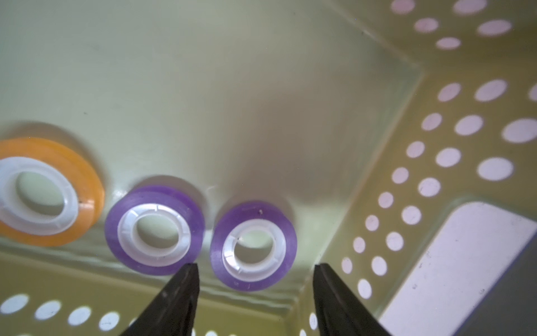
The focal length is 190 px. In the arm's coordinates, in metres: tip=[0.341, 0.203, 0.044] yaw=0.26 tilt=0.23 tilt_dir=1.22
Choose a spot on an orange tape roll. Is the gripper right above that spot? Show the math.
Orange tape roll: pixel (38, 155)
Going straight down, the gripper lands at: (255, 233)
Offset right in the picture ≈ -0.110 m
Offset up in the picture ≈ 0.054 m
Picture right, in the arm's axes = (cos(yaw), sin(yaw)) = (cos(0.26), sin(0.26)) = (0.966, 0.257)
Picture up, in the arm's axes = (-sin(yaw), cos(yaw)) = (-0.257, 0.966)
Move = offset right * picture right + offset up * picture up = -0.110 * (0.966, 0.257) + 0.054 * (-0.257, 0.966) = (-0.120, 0.024) m
Target = tip + move = (0.341, 0.203) + (-0.120, 0.024) = (0.221, 0.227) m
Distance to move = sqrt((-0.120)^2 + 0.024^2) = 0.122 m
Lined up (within 0.02 m)? 0.122 >= 0.02, so no
